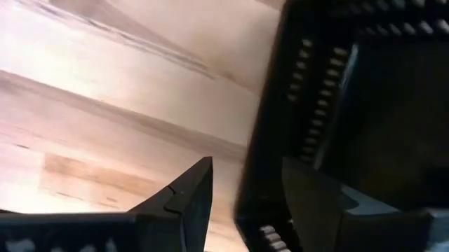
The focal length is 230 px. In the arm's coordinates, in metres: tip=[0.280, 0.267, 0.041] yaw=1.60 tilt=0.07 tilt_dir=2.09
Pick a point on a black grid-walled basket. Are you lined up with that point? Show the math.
Black grid-walled basket: pixel (365, 105)
Spot straight below the gripper: (240, 131)
Error right in the picture ≈ 0.082 m
Error up in the picture ≈ 0.019 m
Picture right, in the arm's axes = (cos(yaw), sin(yaw)) = (cos(1.60), sin(1.60)) = (-0.029, 1.000)
Picture up, in the arm's axes = (-sin(yaw), cos(yaw)) = (-1.000, -0.029)
Move = error right × picture right + error up × picture up = 0.082 × (-0.029, 1.000) + 0.019 × (-1.000, -0.029) = (-0.021, 0.081) m
New position = tip + move = (0.280, 0.267) + (-0.021, 0.081) = (0.259, 0.348) m
Distance to move = √((-0.021)² + 0.081²) = 0.084 m
Lined up (within 0.02 m)? 0.084 ≥ 0.02, so no
